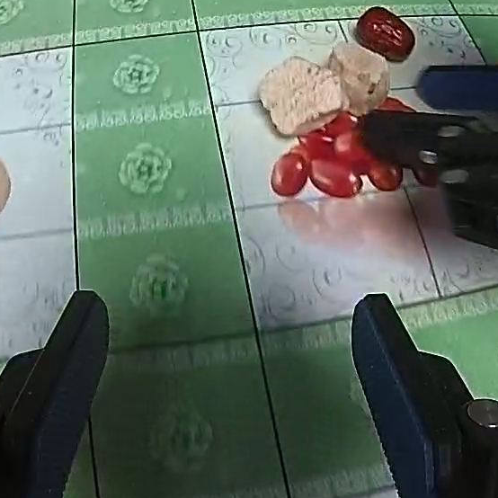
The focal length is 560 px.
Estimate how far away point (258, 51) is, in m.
0.248
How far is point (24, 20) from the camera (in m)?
0.256
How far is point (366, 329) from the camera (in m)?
0.104
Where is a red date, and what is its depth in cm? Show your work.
Position in the image: (383, 31)
Endpoints: (358, 19), (413, 48)
Span in pixels = √((413 − 358)² + (48 − 19)²) = 62 px
Physical span ≈ 2.8 cm
Depth = focal length × physical span / span in pixels = 560 × 2.8 / 62 = 25.3 cm
